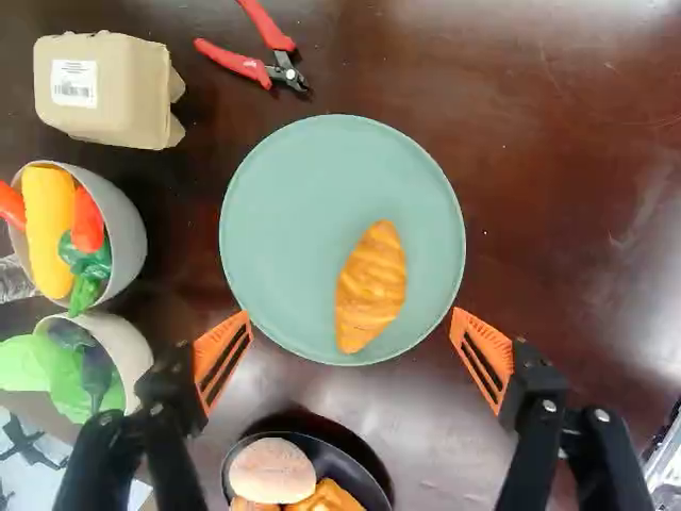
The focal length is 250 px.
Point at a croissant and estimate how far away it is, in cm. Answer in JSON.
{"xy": [371, 289], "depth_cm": 23.1}
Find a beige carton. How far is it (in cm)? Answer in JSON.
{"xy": [105, 89], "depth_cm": 21.6}
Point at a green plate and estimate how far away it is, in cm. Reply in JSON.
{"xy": [283, 201], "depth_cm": 26.6}
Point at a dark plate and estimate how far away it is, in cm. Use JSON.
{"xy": [371, 480], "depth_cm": 32.6}
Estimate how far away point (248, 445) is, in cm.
34.1
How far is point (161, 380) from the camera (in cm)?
10.7
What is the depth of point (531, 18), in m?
0.20
